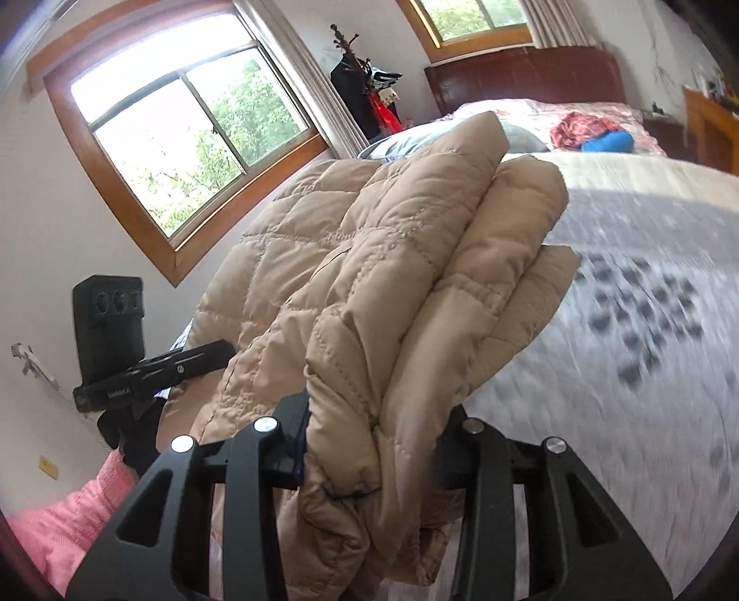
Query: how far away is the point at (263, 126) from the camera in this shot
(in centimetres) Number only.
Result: 161.6
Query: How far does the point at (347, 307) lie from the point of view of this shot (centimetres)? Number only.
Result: 9.3
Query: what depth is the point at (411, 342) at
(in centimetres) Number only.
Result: 9.1
